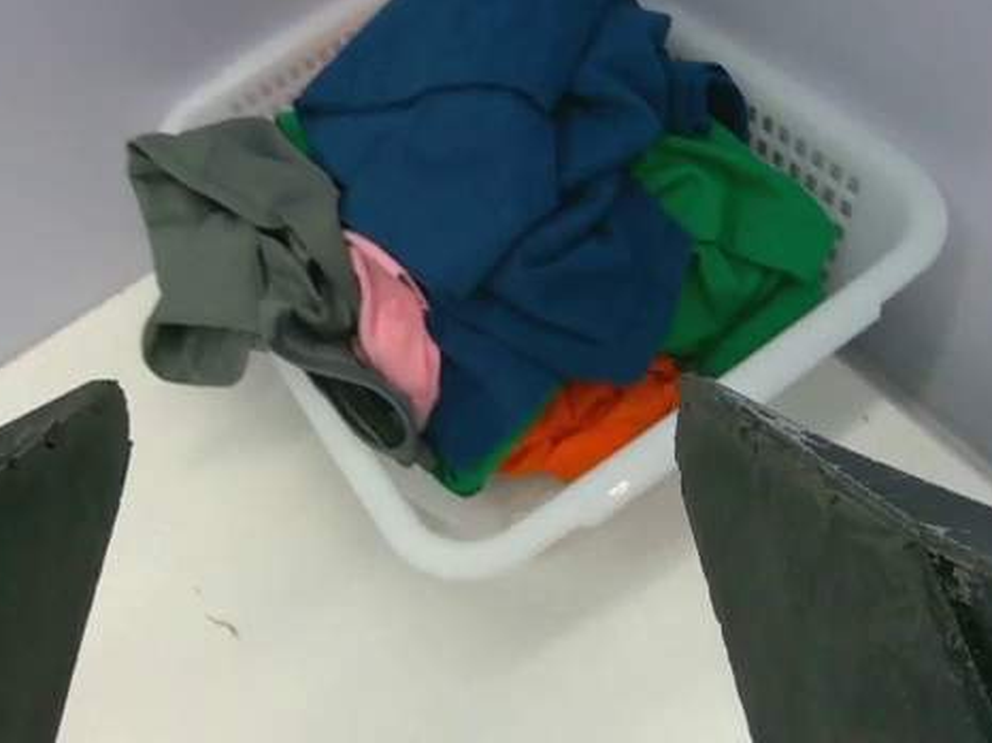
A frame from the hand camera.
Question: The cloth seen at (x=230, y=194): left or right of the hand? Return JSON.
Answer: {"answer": "left"}

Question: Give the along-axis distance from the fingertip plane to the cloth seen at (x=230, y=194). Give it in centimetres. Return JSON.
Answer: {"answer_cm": 24}

